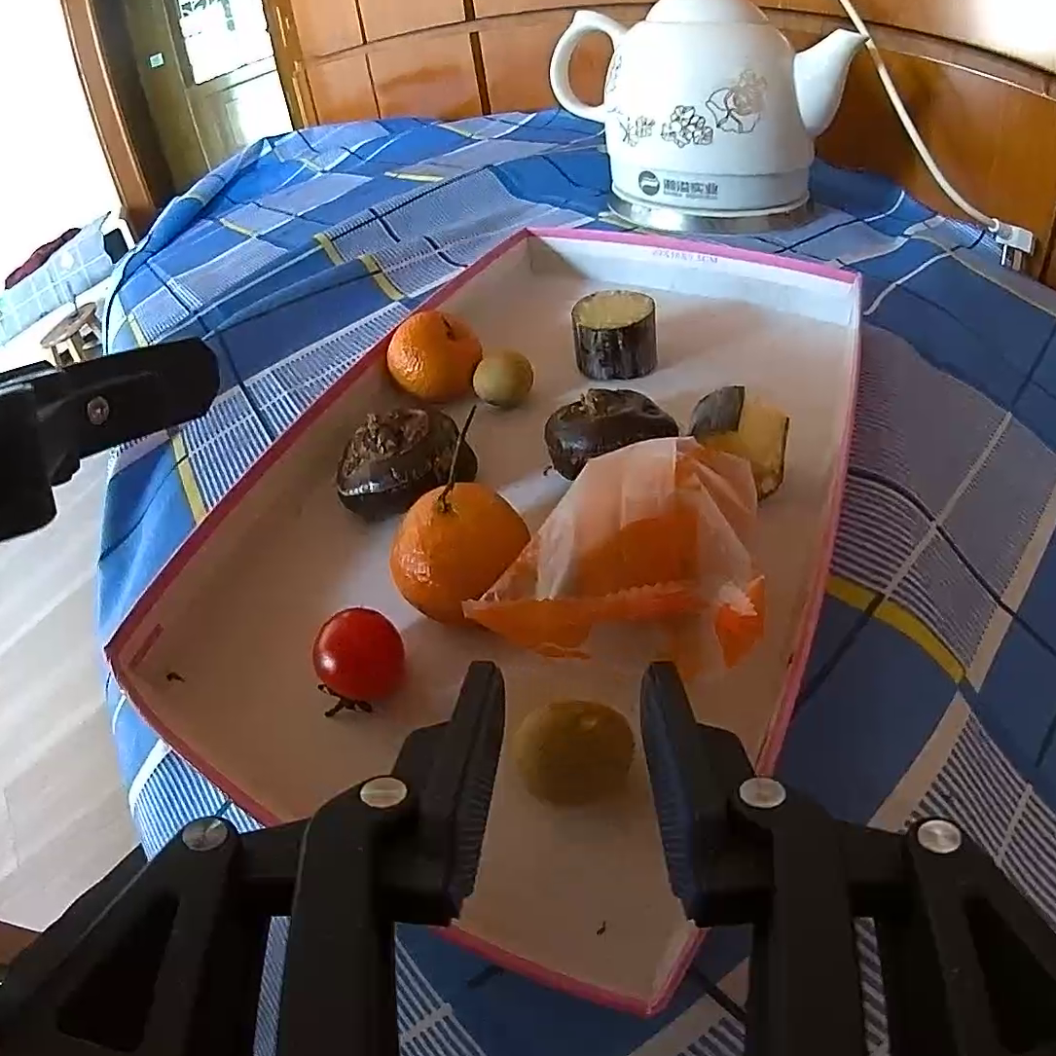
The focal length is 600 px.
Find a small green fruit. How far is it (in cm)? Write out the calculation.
Position in the image: (502, 378)
Edge pixels: (472, 380), (534, 380)
Size in pixels = 534 − 472 = 62 px
True size ≈ 2.5 cm
Distance = focal length × true size / size in pixels = 600 × 2.5 / 62 = 24.2 cm
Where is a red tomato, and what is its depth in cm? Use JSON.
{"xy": [358, 653], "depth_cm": 15.0}
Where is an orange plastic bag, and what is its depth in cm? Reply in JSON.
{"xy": [643, 543], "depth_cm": 13.7}
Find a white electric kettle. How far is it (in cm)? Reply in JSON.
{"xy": [707, 103], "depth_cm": 29.4}
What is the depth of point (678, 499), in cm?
13.4
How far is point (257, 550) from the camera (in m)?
0.20
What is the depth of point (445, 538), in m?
0.16
